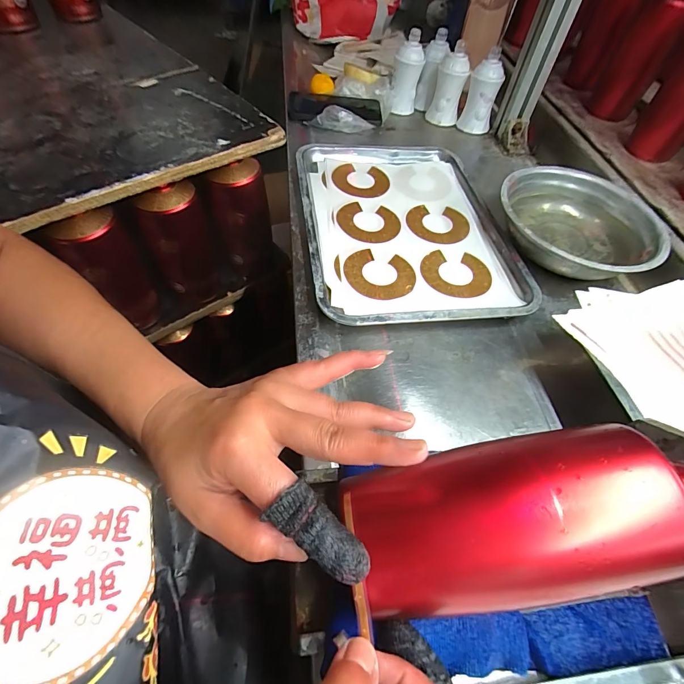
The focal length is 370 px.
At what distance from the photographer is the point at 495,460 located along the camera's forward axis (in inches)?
8.07

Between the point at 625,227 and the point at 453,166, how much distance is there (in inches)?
9.92

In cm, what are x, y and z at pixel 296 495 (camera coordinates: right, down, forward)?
(-2.2, 7.5, 17.9)

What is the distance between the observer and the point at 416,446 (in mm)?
182

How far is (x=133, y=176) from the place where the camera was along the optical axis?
38.3 centimetres

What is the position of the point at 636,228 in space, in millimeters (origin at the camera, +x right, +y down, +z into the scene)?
(385, -148, 477)

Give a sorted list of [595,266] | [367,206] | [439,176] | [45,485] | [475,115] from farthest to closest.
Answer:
[475,115]
[439,176]
[367,206]
[595,266]
[45,485]

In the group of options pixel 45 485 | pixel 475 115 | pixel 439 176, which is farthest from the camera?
pixel 475 115

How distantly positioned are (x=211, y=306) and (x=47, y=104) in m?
0.328

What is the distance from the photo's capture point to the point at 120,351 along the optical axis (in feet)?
0.833

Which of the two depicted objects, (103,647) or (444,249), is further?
(444,249)

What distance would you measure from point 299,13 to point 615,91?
2.286 feet

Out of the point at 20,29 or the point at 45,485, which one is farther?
the point at 20,29

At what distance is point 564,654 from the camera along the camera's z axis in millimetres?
243

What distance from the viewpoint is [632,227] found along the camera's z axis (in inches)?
18.85

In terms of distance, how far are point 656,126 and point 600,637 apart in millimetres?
733

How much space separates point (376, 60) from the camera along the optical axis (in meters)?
0.763

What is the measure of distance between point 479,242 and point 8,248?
1.582ft

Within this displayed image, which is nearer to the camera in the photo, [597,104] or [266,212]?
[266,212]

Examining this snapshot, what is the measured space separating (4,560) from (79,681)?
0.206ft

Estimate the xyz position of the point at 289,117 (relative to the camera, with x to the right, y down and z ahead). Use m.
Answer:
(-0.092, -0.394, 0.640)

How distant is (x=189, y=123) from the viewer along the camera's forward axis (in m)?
0.449

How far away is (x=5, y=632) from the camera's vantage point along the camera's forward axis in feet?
0.468
